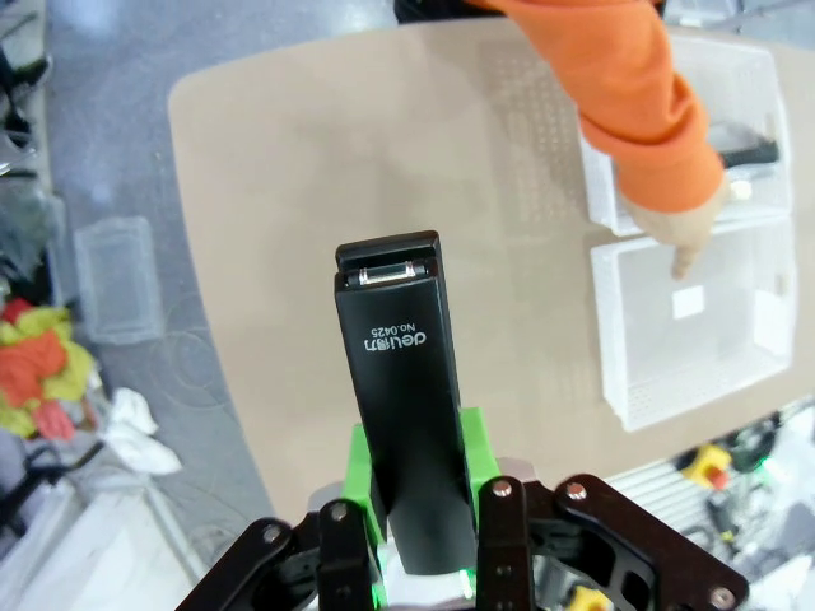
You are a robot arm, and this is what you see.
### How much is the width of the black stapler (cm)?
2.6

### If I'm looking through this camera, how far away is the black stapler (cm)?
11.8

